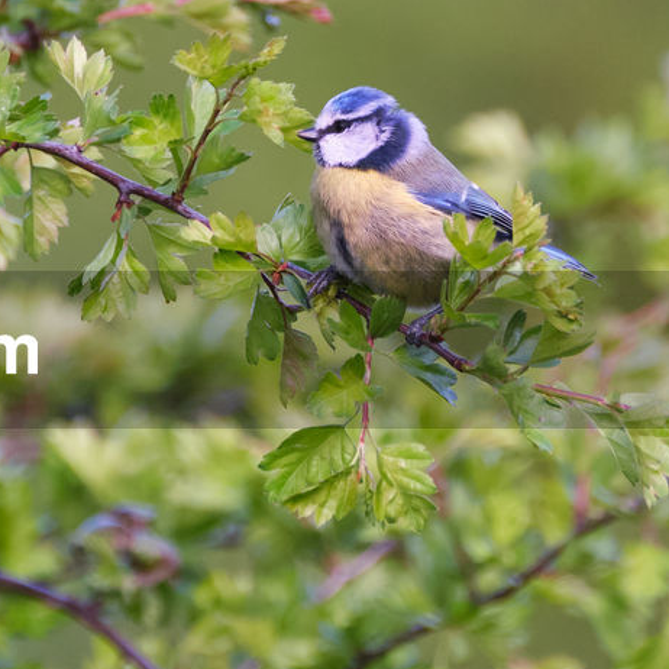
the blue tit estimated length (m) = 0.103
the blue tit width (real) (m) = 0.049
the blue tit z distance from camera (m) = 0.800
